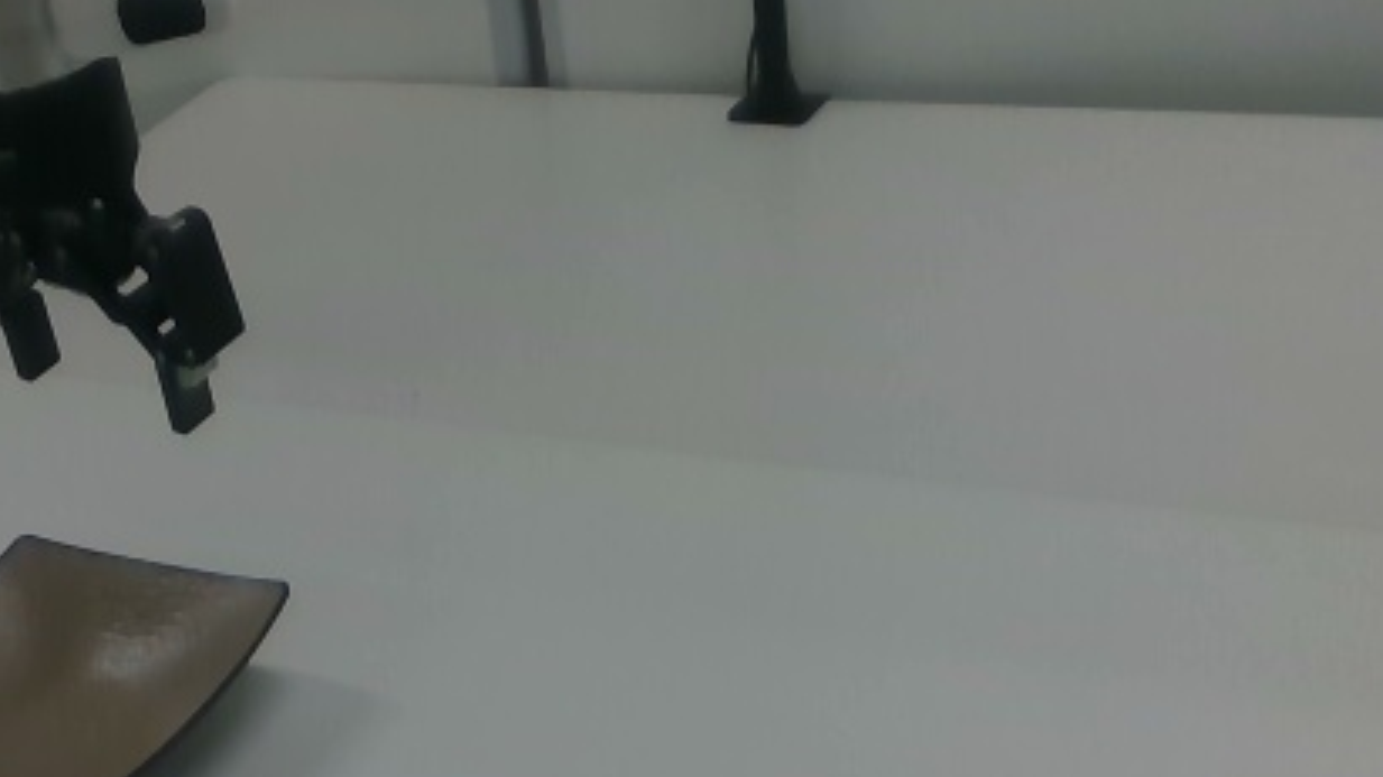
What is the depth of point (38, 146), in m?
0.79
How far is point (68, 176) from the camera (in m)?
0.80
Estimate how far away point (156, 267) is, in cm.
81.1
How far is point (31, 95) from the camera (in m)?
0.78
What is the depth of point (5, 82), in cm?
76.0
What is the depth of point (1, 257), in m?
0.86
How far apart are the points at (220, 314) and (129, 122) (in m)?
0.08
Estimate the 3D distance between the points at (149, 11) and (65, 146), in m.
0.06
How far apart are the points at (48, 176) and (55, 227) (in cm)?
4.4
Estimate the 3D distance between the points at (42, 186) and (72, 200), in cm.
1.3
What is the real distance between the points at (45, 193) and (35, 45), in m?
0.06
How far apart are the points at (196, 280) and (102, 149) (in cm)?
6.3
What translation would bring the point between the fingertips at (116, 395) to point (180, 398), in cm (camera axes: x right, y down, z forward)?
3.5, 0.4, -4.0
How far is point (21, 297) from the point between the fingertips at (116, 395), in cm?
5.9
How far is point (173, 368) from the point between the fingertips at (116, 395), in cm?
6.0
